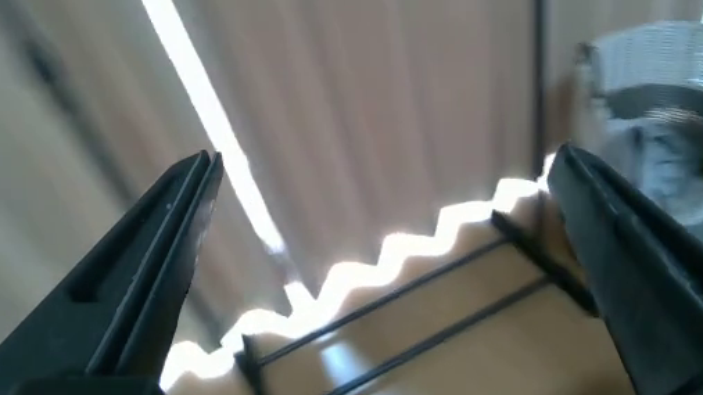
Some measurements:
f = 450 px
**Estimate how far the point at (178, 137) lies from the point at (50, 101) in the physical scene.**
19.1 cm

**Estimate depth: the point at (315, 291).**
109.9 cm

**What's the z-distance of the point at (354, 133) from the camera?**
91.8 cm

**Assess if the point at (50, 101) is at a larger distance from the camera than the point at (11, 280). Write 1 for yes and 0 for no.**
0

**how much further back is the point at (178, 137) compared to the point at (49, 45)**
13.9 cm

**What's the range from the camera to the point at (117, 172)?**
76.6 cm

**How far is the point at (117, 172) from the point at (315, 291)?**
53.1 cm

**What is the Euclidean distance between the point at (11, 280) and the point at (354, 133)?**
68.4 cm

